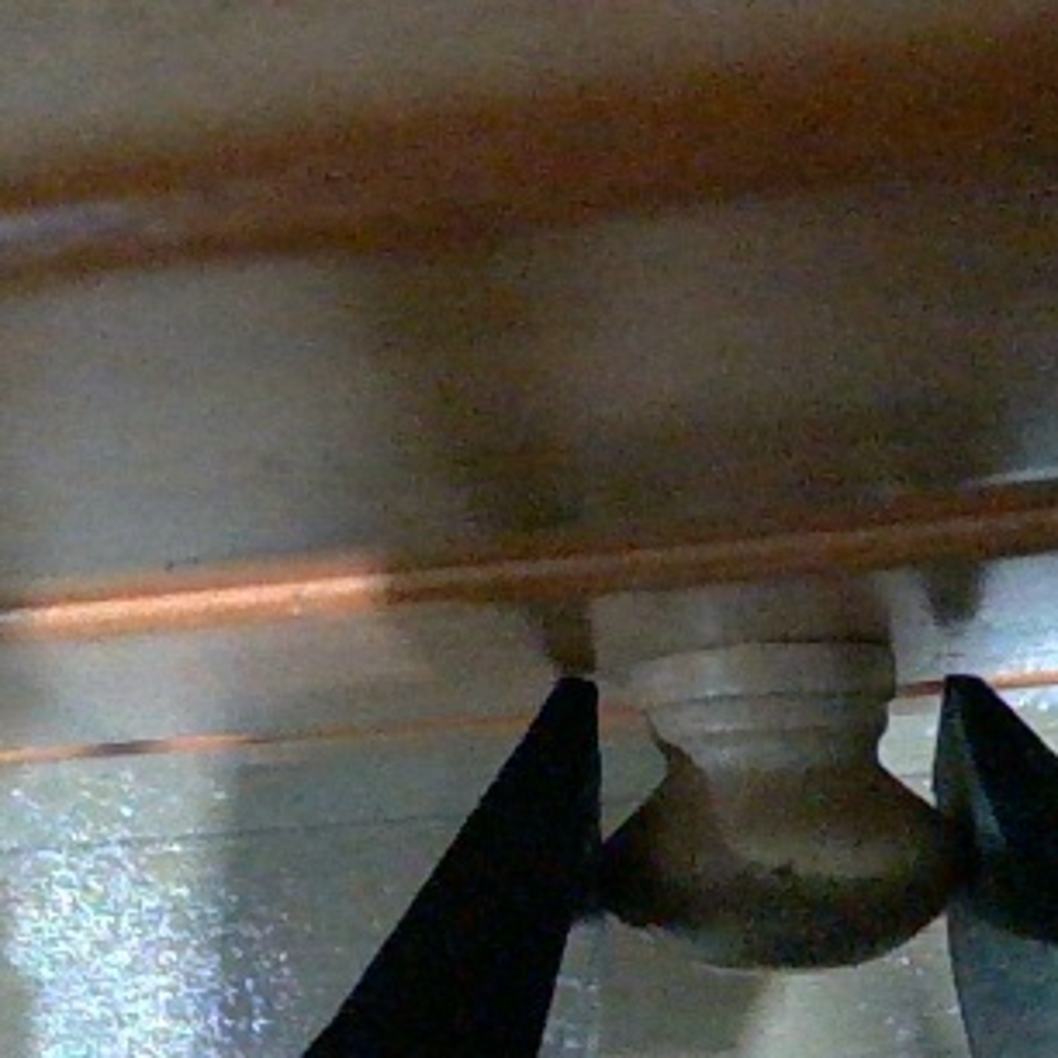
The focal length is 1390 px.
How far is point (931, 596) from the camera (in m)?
0.09
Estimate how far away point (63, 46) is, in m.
0.06
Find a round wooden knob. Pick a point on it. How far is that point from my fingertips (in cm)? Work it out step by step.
Where the fingertips would meet: pixel (759, 732), depth ≈ 10.2 cm
Round wooden knob: pixel (772, 852), depth ≈ 8.4 cm
Ahead = object depth − fingertip depth = 8.4 − 10.2 = -1.8 cm
Right of the fingertips ≈ -0.1 cm
Down from the fingertips ≈ 0.4 cm
Total distance = √(ahead² + right² + down²) = √((-1.8)² + (-0.1)² + 0.4²) = 1.8 cm
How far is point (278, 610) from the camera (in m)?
0.08
